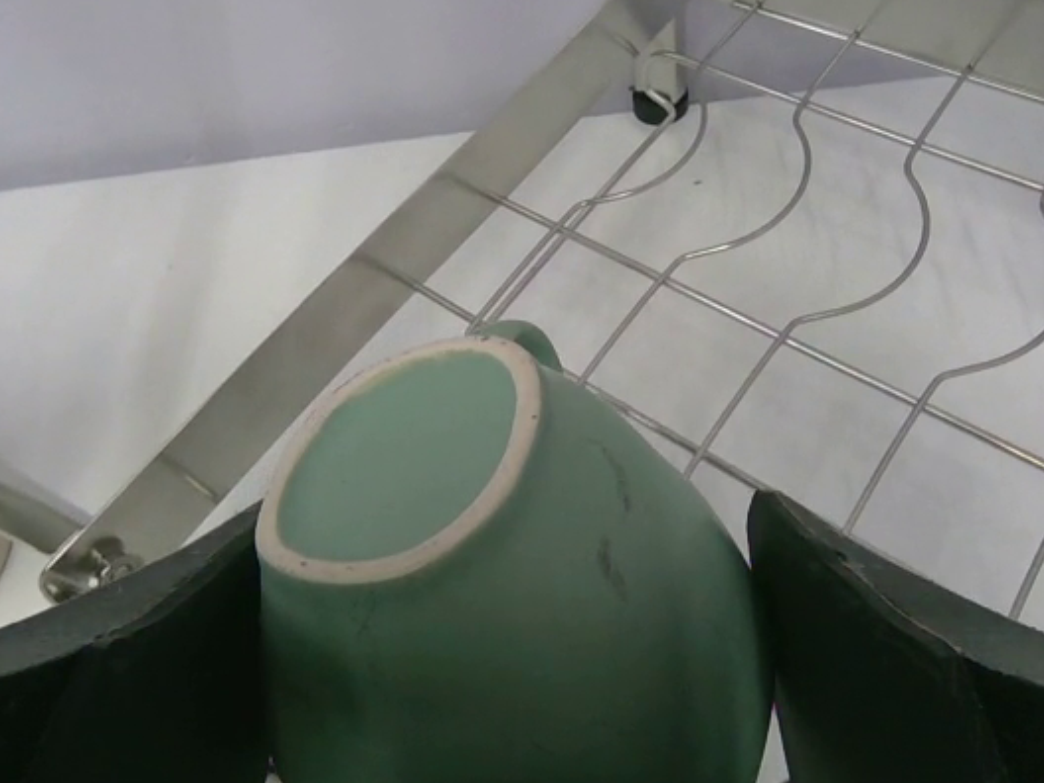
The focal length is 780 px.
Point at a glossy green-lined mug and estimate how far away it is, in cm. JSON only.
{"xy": [517, 659], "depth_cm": 9.0}
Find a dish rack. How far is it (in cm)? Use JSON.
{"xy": [898, 313], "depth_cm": 26.0}
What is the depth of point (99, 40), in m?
0.309
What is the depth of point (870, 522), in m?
0.226
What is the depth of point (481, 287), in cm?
29.2
